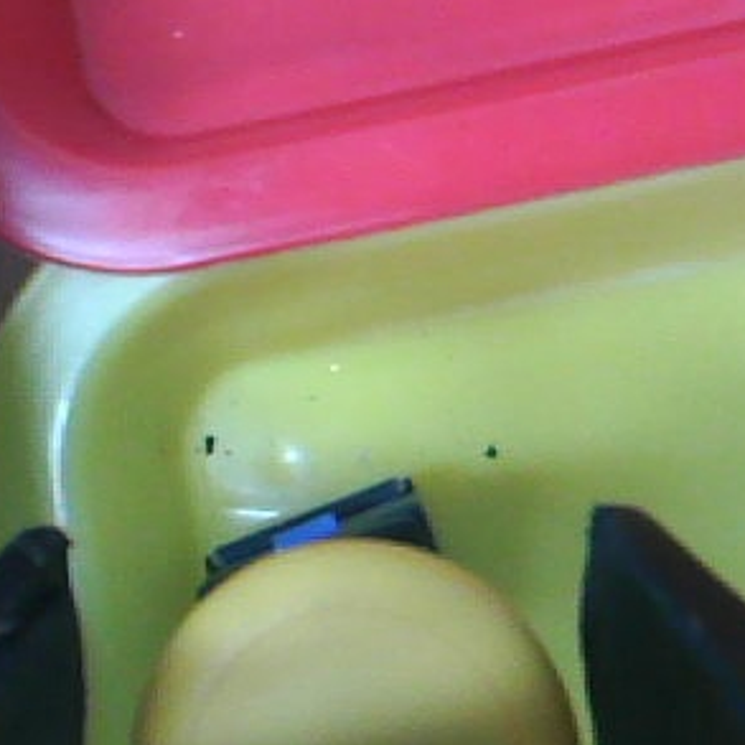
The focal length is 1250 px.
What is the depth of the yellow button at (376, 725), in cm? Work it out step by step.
Actual size ≈ 3.8 cm
Opposite edges: (138, 725), (573, 725)
Size in the image = 573 − 138 = 435 px
Depth = focal length × actual size ÷ size in the image = 1250 × 3.8 ÷ 435 = 10.9 cm
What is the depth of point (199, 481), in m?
0.18
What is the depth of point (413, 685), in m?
0.11
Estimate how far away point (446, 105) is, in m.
0.16
